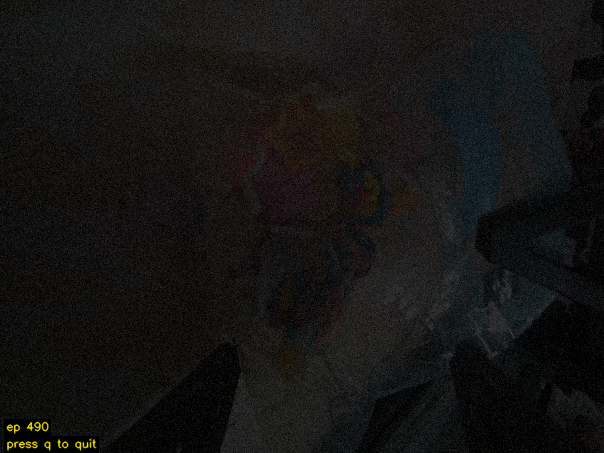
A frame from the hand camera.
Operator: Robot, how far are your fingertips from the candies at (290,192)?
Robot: roughly 6 centimeters
